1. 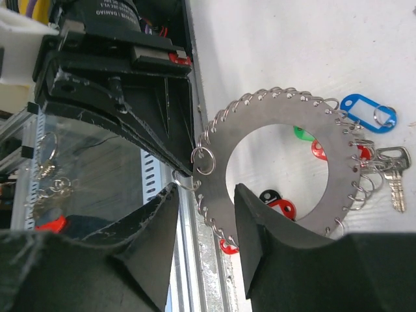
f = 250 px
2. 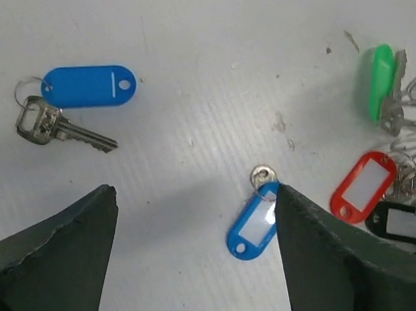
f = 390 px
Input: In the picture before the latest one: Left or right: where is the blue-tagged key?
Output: right
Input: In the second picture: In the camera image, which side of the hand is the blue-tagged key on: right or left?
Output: left
